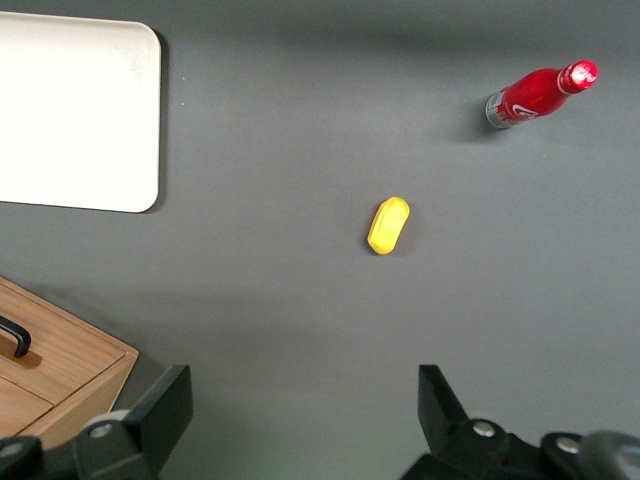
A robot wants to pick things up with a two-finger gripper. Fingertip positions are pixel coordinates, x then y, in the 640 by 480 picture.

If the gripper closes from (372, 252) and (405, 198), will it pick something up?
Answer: Yes

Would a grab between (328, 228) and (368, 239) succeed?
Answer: No

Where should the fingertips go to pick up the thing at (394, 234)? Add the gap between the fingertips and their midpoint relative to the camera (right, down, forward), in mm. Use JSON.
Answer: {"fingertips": [[367, 216], [404, 231]], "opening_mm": 57, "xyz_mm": [87, -24, 550]}

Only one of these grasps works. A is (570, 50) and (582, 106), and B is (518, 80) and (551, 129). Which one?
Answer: A

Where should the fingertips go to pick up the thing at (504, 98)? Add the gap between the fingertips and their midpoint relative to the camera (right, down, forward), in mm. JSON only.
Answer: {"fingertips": [[552, 119], [565, 44]], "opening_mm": 75, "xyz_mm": [242, -163, 394]}

